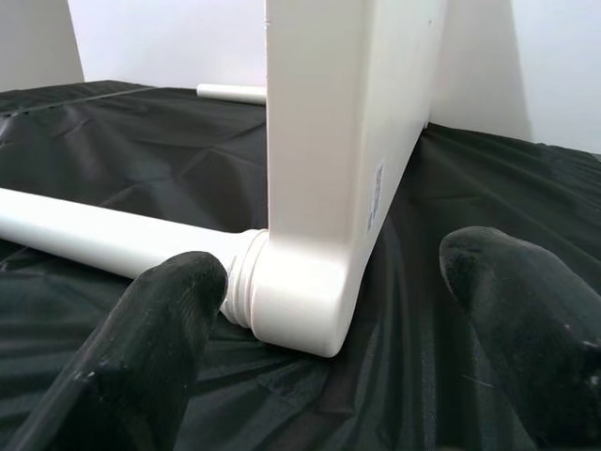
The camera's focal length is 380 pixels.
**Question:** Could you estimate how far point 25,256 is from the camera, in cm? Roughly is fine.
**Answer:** 20 centimeters

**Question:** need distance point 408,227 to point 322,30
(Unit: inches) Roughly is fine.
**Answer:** 7 inches

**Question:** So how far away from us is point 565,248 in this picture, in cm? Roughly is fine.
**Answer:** 25 centimeters

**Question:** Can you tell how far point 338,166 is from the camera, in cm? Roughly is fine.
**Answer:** 12 centimeters

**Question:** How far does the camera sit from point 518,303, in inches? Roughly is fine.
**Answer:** 3 inches

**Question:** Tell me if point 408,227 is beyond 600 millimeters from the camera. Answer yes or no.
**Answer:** no

